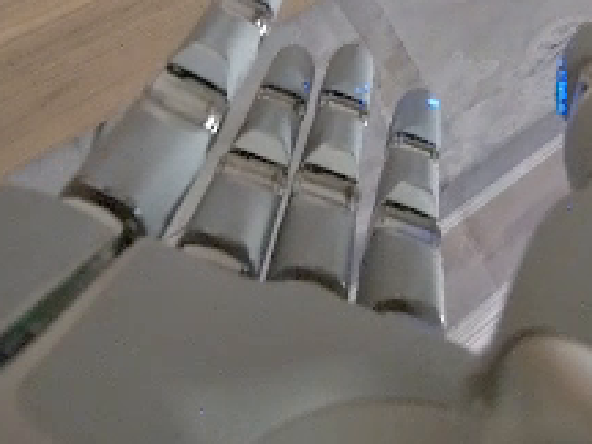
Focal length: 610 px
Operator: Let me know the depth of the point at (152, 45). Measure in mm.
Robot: Looks like 387 mm.
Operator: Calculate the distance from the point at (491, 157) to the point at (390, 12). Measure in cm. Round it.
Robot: ~14 cm
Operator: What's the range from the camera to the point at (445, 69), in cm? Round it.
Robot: The depth is 50 cm.
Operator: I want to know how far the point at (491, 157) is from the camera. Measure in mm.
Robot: I'd say 488 mm.
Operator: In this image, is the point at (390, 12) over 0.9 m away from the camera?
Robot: nope
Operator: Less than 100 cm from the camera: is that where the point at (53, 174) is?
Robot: yep
